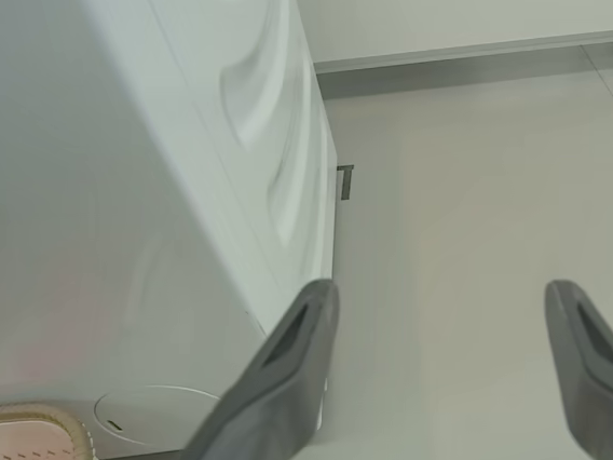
> From where the camera sits, does point (370, 170) lie nearer than point (192, 117)?
A. No
B. Yes
A.
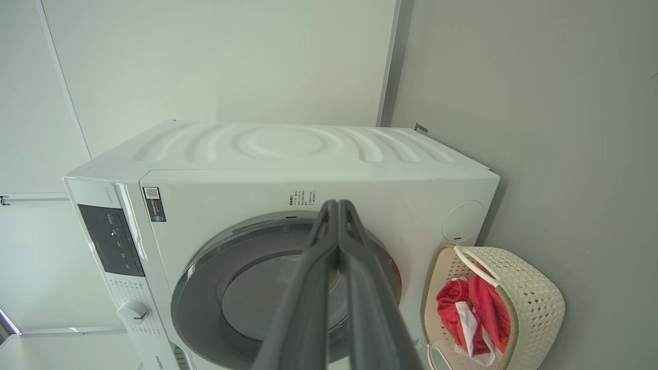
> From where the camera sits, does point (146, 243) lie nearer than the basket seen at (535, 303)?
A. Yes
B. No
B.
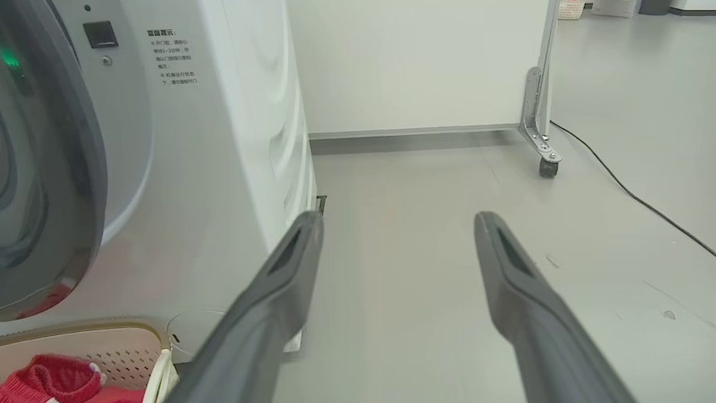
> From where the camera sits, does point (38, 101) lie nearer than the washer seen at (225, 100)?
A. No
B. Yes
B.
